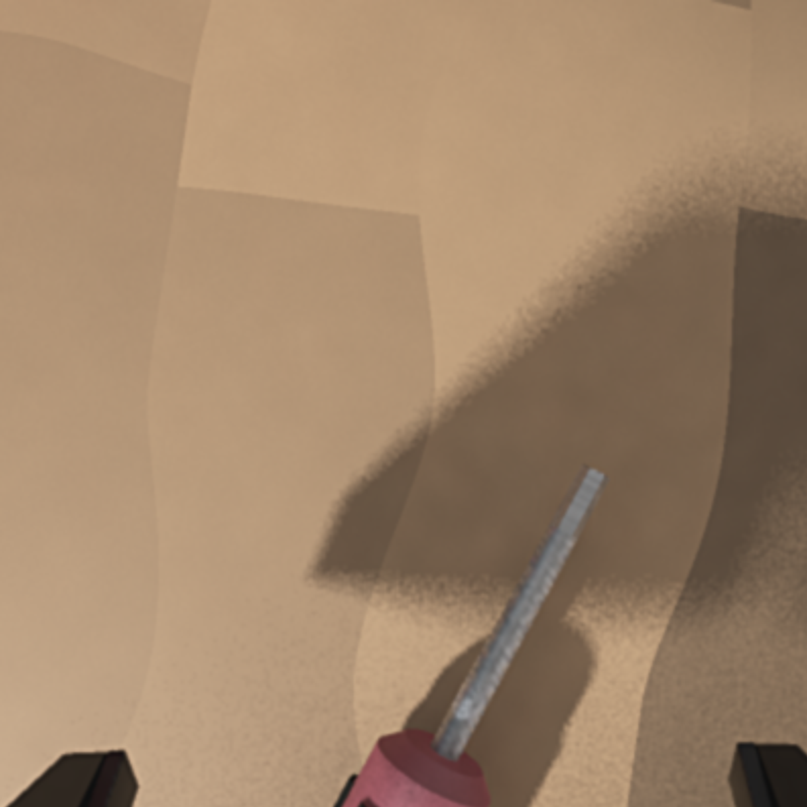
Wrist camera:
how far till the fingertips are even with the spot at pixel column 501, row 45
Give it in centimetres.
8.3cm
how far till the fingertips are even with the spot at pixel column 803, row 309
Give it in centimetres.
5.9cm
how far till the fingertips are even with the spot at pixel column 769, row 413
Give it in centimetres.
4.9cm
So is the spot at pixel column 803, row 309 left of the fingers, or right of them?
right
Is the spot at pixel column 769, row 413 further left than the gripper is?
no
